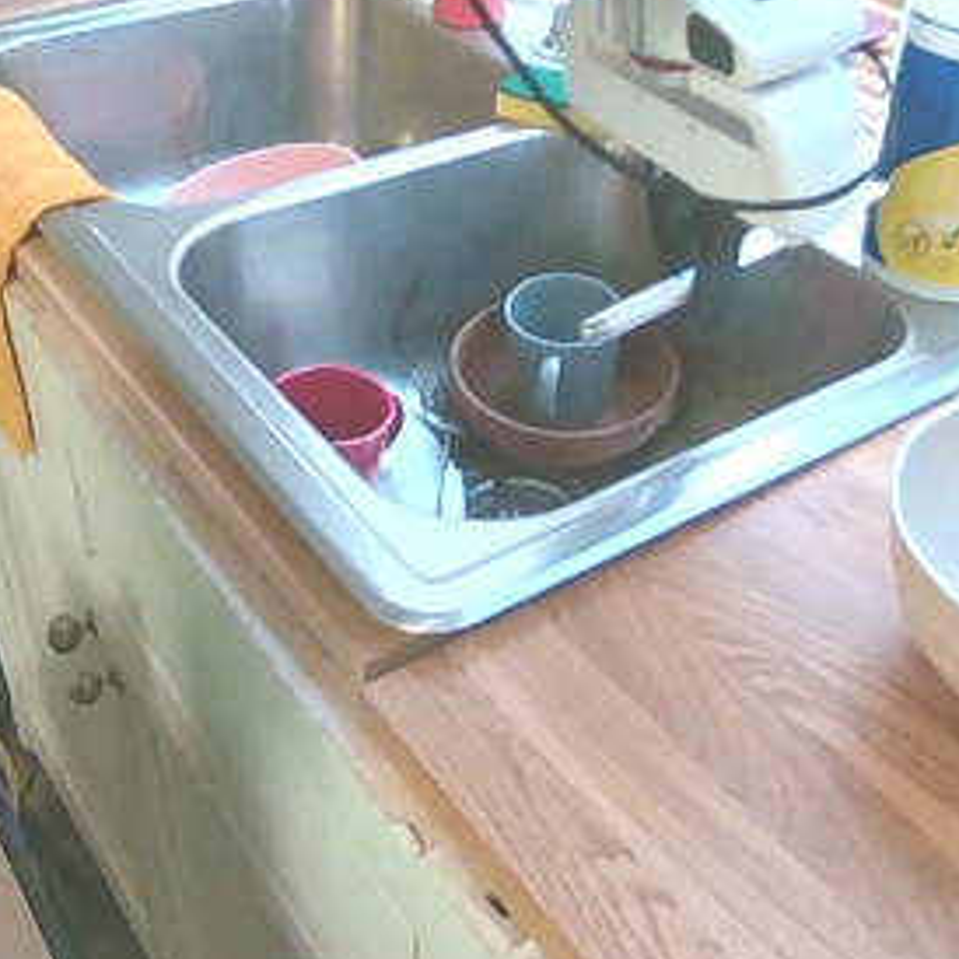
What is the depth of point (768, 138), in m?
0.611
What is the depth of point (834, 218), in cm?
60.2
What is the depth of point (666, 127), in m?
0.679
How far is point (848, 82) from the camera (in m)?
0.585
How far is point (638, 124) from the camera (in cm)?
70.1
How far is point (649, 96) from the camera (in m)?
0.682
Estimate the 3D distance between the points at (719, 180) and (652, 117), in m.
0.056
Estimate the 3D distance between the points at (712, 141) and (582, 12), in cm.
11.3
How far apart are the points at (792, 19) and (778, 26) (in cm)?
0.8
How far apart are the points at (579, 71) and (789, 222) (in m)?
0.173
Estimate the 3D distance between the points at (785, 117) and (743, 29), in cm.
4.1
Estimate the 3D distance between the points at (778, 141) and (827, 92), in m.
0.030
